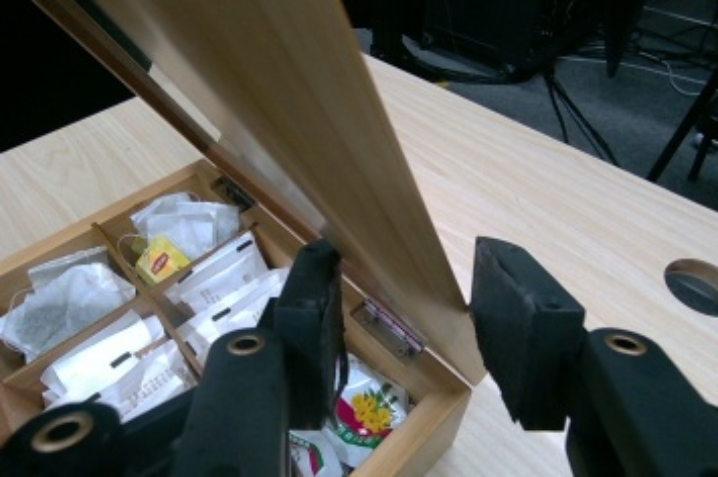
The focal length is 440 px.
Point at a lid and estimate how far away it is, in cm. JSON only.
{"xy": [257, 59], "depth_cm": 4.5}
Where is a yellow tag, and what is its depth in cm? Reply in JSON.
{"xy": [162, 259], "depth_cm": 25.7}
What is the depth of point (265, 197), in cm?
25.9
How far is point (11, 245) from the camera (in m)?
0.353
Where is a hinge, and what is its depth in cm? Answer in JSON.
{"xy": [395, 336], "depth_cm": 20.7}
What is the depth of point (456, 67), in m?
1.746
